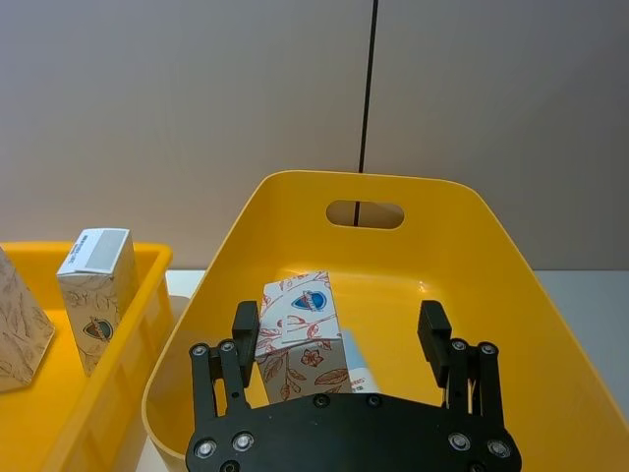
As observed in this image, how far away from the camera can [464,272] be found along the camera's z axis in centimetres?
35.6

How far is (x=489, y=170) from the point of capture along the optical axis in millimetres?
391

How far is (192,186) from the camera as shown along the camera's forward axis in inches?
15.34

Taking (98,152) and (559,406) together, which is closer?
(559,406)

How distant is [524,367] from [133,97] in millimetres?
373

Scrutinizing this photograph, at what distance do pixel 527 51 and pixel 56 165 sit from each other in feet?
1.474

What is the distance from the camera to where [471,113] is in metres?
0.360

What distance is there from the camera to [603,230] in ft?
1.415

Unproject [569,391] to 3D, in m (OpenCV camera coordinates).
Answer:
(0.128, 0.078, 0.192)

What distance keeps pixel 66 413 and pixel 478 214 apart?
1.185 feet

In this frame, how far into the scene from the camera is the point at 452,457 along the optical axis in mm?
105

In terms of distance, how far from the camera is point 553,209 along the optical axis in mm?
416

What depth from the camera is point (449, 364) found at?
0.143 m

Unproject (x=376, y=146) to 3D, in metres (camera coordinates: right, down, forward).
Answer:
(0.059, -0.087, 0.375)

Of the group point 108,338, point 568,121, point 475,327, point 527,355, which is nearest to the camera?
point 527,355

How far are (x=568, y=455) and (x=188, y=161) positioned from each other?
360mm

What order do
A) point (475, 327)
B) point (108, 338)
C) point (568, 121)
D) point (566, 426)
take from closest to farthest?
point (566, 426) < point (108, 338) < point (475, 327) < point (568, 121)

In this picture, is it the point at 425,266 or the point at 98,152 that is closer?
the point at 98,152

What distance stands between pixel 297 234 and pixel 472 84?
21.9 cm

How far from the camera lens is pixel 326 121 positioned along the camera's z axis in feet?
1.183

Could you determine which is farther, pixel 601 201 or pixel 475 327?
pixel 601 201

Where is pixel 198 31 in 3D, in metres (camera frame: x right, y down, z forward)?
(-0.098, -0.170, 0.319)

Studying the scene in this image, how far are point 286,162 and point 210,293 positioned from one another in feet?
0.596
